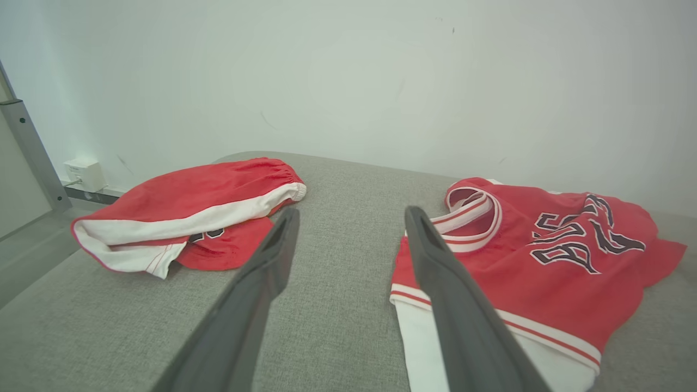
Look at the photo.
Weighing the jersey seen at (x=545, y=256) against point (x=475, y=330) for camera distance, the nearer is point (x=475, y=330).
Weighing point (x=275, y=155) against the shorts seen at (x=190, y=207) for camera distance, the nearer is the shorts seen at (x=190, y=207).
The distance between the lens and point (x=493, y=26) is 48.9 centimetres.
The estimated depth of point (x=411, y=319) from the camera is 20.6 centimetres.
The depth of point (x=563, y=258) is 24.0 centimetres.
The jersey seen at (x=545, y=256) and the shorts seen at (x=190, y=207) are 35.4 centimetres apart.
